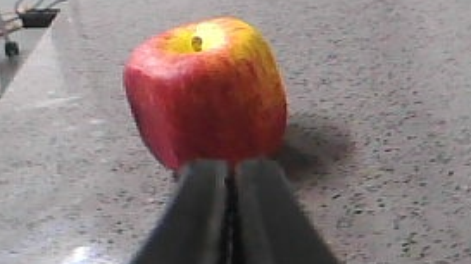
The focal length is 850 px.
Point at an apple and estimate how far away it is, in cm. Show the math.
Pixel: (204, 94)
Endpoints: (133, 116), (279, 75)
Span in the image = sqrt((279 - 133)**2 + (116 - 75)**2) = 152 px
Physical span ~ 6.8 cm
Depth = focal length * physical span / span in the image = 850 * 6.8 / 152 = 38.0 cm
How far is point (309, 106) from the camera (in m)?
0.425
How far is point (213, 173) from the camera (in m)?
0.113
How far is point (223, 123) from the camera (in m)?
0.364
